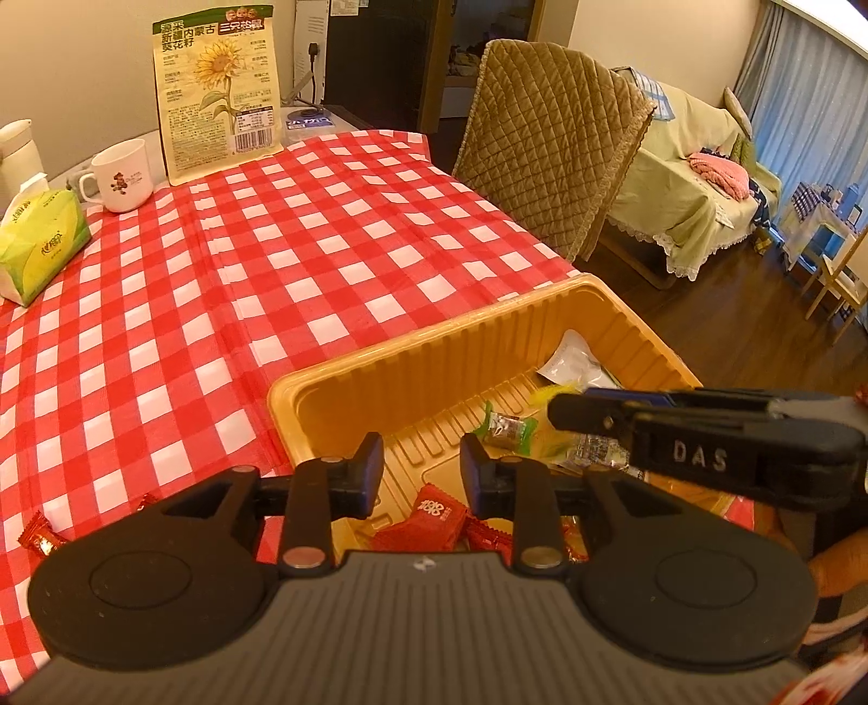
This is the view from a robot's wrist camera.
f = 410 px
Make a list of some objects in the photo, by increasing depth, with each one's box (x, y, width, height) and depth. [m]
- red candy wrapper: [371, 483, 97, 70]; 0.209 m
- red candy wrapper: [465, 516, 48, 50]; 0.220 m
- green candy wrapper: [474, 401, 64, 54]; 0.273 m
- orange plastic basket: [269, 274, 430, 281]; 0.273 m
- white mug: [79, 138, 75, 75]; 0.383 m
- sunflower seed bag: [153, 5, 129, 180]; 0.455 m
- brown quilted chair: [454, 40, 200, 222]; 0.780 m
- green sofa: [608, 85, 174, 195]; 1.551 m
- pink blanket: [688, 152, 63, 49]; 1.980 m

